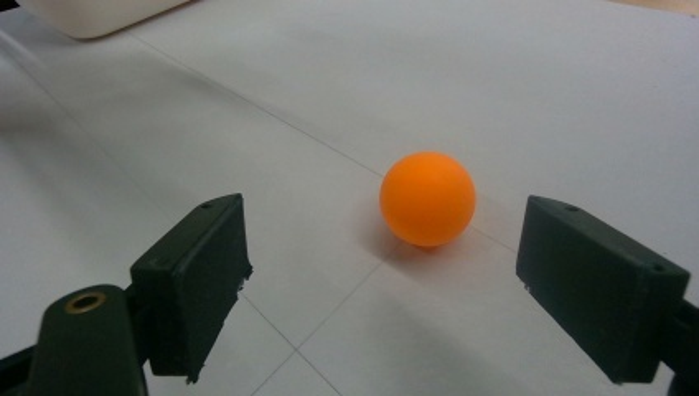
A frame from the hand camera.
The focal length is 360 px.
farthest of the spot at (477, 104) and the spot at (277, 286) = spot at (477, 104)
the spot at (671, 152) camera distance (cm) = 19.2
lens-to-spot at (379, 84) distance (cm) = 25.6
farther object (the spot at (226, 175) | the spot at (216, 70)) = spot at (216, 70)
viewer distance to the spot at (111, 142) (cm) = 23.5
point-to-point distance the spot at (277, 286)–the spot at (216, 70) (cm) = 20.8
